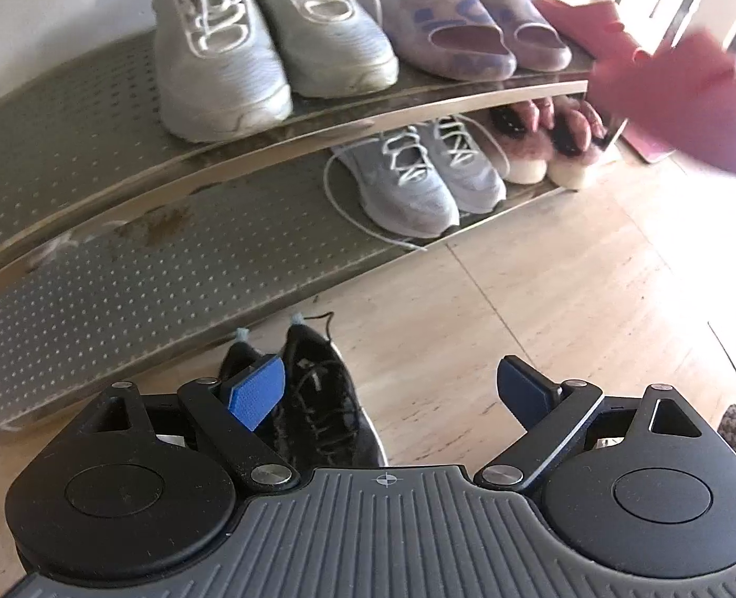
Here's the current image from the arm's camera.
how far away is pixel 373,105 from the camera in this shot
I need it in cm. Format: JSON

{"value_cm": 27.7}

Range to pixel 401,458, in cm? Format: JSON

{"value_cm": 45.2}

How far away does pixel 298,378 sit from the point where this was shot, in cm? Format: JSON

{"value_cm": 39.6}

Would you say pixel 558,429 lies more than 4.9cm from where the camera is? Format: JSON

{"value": true}

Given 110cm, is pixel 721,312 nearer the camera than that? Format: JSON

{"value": true}

